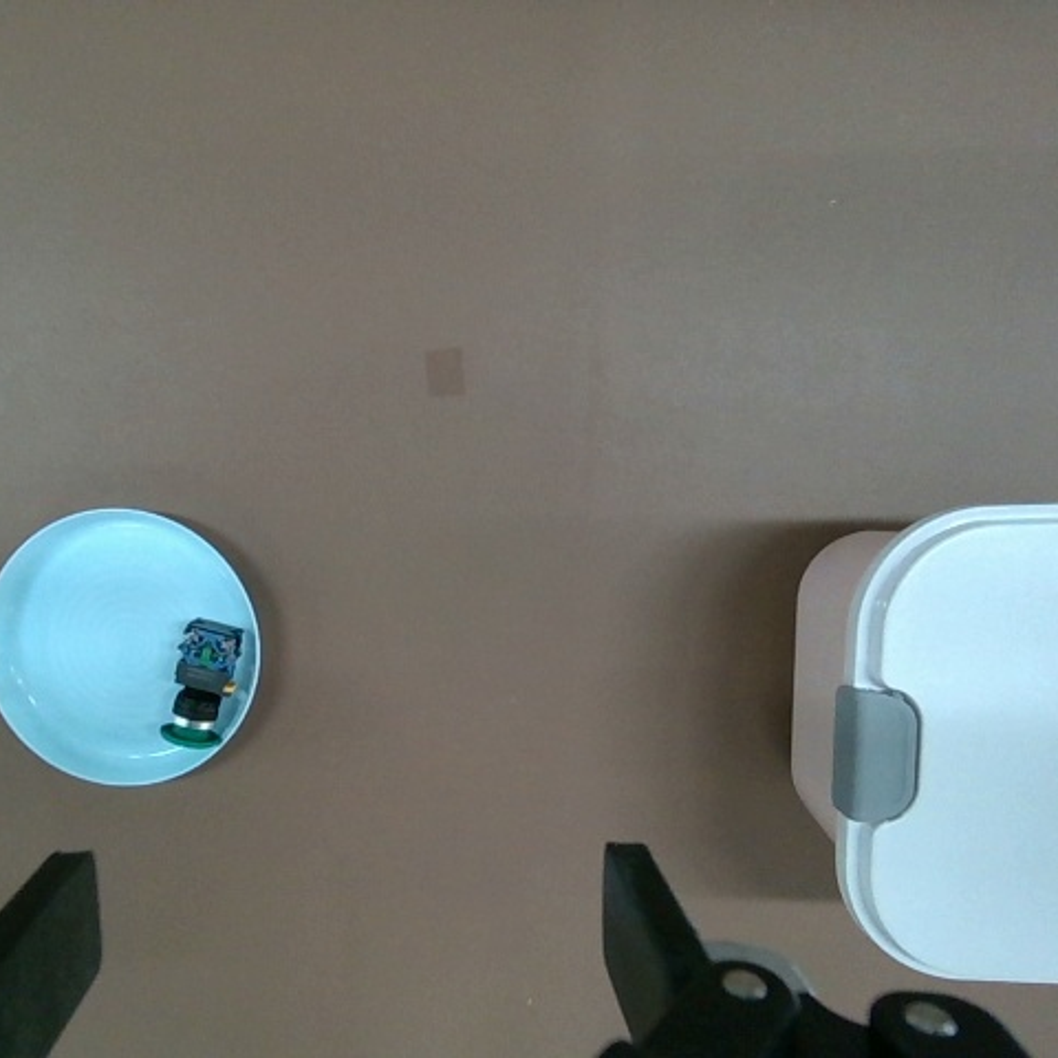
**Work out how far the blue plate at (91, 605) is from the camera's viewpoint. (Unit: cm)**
57.0 centimetres

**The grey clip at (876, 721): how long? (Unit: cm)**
6.3 centimetres

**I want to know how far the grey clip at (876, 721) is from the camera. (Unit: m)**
0.406 metres

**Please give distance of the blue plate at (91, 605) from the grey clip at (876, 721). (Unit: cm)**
46.8 centimetres

